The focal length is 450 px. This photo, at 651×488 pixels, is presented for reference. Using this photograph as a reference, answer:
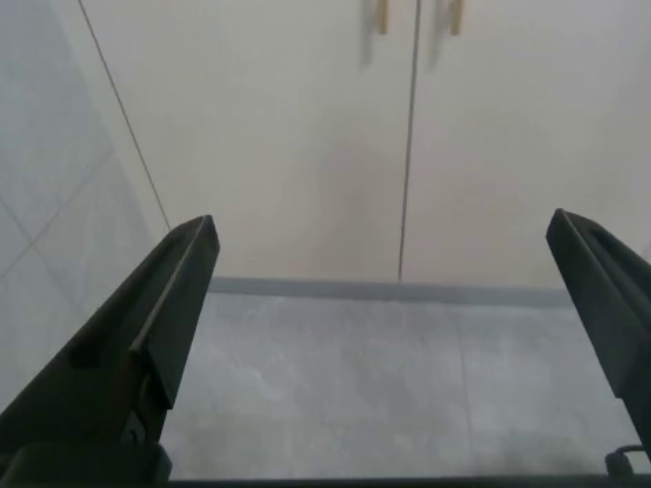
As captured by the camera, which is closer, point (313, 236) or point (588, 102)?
point (588, 102)

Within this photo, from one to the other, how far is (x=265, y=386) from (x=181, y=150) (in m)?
0.46

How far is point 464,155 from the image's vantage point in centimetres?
65.4

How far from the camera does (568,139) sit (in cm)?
61.6

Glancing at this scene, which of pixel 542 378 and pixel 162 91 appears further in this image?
pixel 542 378

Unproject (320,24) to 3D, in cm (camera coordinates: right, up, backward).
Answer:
(-0.5, 26.9, -55.3)

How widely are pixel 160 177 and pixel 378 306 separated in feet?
1.66

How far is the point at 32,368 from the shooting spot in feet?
1.87

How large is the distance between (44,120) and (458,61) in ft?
1.71

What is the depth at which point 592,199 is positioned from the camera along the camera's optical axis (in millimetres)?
681

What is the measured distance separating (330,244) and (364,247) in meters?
0.06

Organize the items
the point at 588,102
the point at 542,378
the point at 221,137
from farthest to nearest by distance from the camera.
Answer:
the point at 542,378, the point at 221,137, the point at 588,102

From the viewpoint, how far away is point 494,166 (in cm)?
66.1

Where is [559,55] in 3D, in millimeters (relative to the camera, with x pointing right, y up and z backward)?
(290, 233, -541)

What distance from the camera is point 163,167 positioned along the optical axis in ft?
2.43

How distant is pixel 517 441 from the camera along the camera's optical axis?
2.471 ft

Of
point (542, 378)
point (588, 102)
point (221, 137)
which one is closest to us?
point (588, 102)

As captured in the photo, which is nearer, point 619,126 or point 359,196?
point 619,126

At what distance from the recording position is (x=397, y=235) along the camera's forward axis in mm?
782

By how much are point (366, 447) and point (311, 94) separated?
0.58 m

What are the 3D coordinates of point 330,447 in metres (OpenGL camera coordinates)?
(0.009, -0.354, -0.778)

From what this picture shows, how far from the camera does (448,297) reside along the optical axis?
96.2cm

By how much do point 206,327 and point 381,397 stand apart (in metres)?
0.40
